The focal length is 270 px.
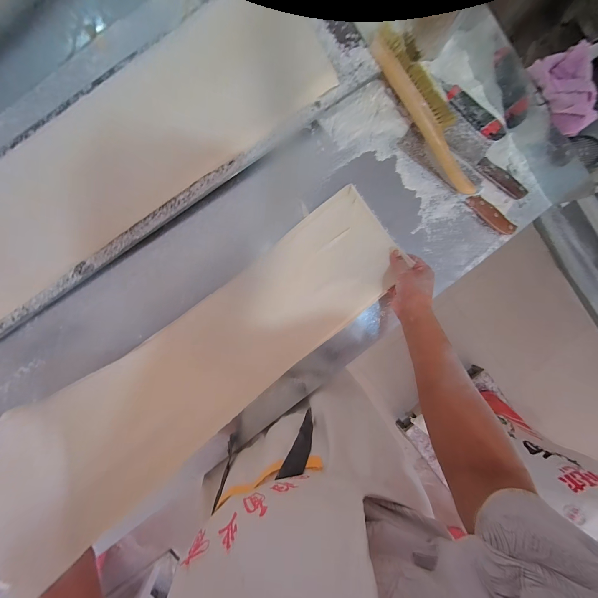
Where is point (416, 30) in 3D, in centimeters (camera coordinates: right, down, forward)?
(21.2, -48.2, 48.7)

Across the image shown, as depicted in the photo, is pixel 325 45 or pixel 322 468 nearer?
pixel 322 468

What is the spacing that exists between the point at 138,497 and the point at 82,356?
0.300 metres

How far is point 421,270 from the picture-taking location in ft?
1.657

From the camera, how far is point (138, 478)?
16.64 inches

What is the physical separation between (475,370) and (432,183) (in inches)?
52.12

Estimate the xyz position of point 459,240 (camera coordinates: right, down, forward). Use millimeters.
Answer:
(346, -125, 584)

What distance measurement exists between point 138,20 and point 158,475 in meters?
0.835

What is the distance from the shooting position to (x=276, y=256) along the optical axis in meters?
0.572

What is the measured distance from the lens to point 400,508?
33.2cm

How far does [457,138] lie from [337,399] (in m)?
0.592

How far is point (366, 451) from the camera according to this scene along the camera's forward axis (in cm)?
45.2

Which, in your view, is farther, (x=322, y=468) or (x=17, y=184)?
(x=17, y=184)

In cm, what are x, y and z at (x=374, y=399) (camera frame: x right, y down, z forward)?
(38.3, 51.3, 137.9)

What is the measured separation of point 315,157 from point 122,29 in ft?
1.456

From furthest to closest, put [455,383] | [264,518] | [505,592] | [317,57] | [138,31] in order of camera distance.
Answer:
[138,31], [317,57], [455,383], [264,518], [505,592]

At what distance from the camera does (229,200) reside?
21.39 inches

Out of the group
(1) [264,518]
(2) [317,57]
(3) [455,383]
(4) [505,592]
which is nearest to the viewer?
(4) [505,592]

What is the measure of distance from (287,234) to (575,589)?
0.539m

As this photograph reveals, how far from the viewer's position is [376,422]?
54.5cm

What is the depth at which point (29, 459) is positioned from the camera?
37.2 cm

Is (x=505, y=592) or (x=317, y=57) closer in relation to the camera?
(x=505, y=592)

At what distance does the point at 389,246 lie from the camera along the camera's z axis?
1.787ft
